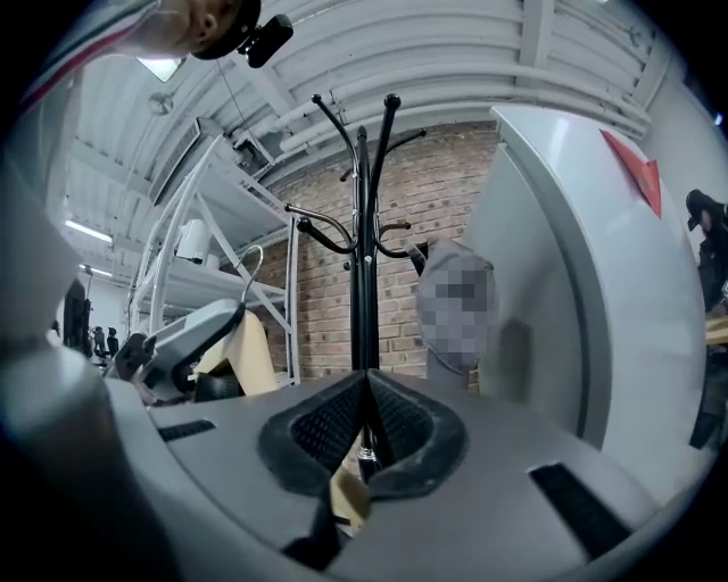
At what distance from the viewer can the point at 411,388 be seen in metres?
0.081

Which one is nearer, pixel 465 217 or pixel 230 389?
pixel 230 389

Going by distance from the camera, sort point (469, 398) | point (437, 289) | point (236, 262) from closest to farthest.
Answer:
1. point (469, 398)
2. point (437, 289)
3. point (236, 262)

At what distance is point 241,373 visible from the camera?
0.118 meters

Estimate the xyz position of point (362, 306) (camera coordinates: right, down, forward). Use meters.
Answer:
(-0.005, 0.032, 0.292)

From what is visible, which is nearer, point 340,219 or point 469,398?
point 469,398

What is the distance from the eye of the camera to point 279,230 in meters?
0.996

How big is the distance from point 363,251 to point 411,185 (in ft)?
2.687

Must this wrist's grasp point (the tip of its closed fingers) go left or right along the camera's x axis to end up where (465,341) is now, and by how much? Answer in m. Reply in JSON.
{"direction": "right", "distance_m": 0.134}

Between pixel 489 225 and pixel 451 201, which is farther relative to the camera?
pixel 451 201

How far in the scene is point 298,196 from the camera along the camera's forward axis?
3.787ft

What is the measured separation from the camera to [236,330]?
122 millimetres

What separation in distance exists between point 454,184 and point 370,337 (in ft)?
3.136

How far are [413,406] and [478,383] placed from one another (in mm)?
757

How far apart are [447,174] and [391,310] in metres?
0.828

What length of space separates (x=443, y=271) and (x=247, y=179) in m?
0.919

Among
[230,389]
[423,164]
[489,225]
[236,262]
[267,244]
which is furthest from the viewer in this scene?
[267,244]

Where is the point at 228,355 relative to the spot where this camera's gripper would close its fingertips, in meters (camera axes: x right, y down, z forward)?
(-0.113, 0.006, 0.015)

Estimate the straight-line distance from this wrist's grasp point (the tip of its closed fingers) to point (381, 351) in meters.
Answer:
0.690

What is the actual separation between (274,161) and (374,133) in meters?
0.804

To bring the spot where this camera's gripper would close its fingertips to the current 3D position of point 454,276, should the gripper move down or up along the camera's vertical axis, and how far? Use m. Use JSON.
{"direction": "up", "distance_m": 0.067}

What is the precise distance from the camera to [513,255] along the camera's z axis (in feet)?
0.862

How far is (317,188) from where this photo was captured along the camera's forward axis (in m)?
1.106

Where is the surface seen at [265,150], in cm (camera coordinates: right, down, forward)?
(-76.0, -104.8, 99.7)

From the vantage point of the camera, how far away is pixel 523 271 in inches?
9.40

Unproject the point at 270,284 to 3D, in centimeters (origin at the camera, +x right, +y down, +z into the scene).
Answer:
(-62.9, -2.1, 105.4)

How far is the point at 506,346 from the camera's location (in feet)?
1.070
